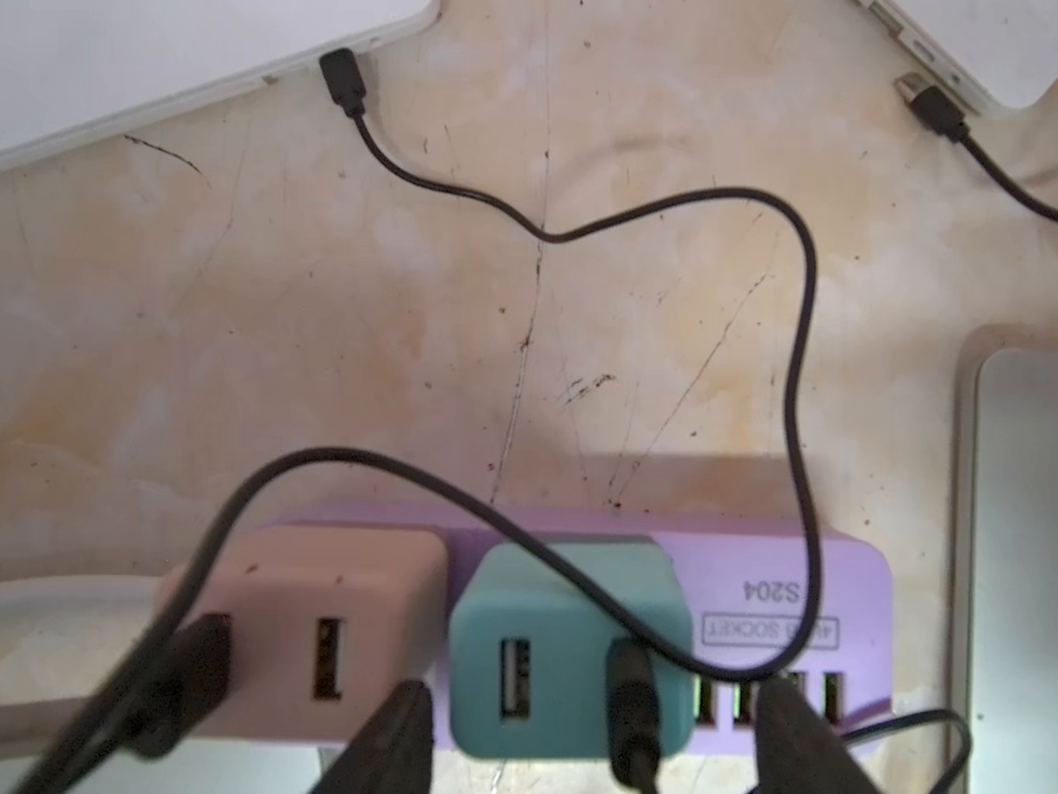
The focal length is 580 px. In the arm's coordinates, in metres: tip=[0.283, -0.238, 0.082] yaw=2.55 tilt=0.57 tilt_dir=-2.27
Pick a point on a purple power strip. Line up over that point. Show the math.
Purple power strip: pixel (784, 580)
Spot straight below the gripper: (586, 711)
Error right in the image ≈ 0.051 m
Error up in the image ≈ 0.010 m
Image right, in the arm's axes = (cos(yaw), sin(yaw)) = (cos(2.55), sin(2.55)) = (-0.830, 0.558)
Image up, in the arm's axes = (-sin(yaw), cos(yaw)) = (-0.558, -0.830)
Move = error right · image right + error up · image up = 0.051 · (-0.830, 0.558) + 0.010 · (-0.558, -0.830) = (-0.048, 0.020) m
Goal = tip + move = (0.283, -0.238) + (-0.048, 0.020) = (0.235, -0.218) m
Distance to move = √((-0.048)² + 0.020²) = 0.052 m
Lined up to begin with (within 0.02 m)? 0.052 ≥ 0.02, so no
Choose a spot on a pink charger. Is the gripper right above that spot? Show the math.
Pink charger: pixel (325, 580)
Spot straight below the gripper: (586, 711)
Error right in the image ≈ -0.042 m
Error up in the image ≈ 0.021 m
Image right, in the arm's axes = (cos(yaw), sin(yaw)) = (cos(2.55), sin(2.55)) = (-0.830, 0.558)
Image up, in the arm's axes = (-sin(yaw), cos(yaw)) = (-0.558, -0.830)
Move = error right · image right + error up · image up = -0.042 · (-0.830, 0.558) + 0.021 · (-0.558, -0.830) = (0.023, -0.041) m
Goal = tip + move = (0.283, -0.238) + (0.023, -0.041) = (0.306, -0.279) m
Distance to move = √(0.023² + (-0.041)²) = 0.047 m
Lined up (within 0.02 m)? 0.047 ≥ 0.02, so no
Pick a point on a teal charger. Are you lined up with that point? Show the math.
Teal charger: pixel (486, 604)
Spot straight below the gripper: (586, 711)
Error right in the image ≈ -0.016 m
Error up in the image ≈ 0.017 m
Image right, in the arm's axes = (cos(yaw), sin(yaw)) = (cos(2.55), sin(2.55)) = (-0.830, 0.558)
Image up, in the arm's axes = (-sin(yaw), cos(yaw)) = (-0.558, -0.830)
Move = error right · image right + error up · image up = -0.016 · (-0.830, 0.558) + 0.017 · (-0.558, -0.830) = (0.004, -0.023) m
Goal = tip + move = (0.283, -0.238) + (0.004, -0.023) = (0.287, -0.261) m
Distance to move = √(0.004² + (-0.023)²) = 0.023 m
Lined up (within 0.02 m)? 0.023 ≥ 0.02, so no
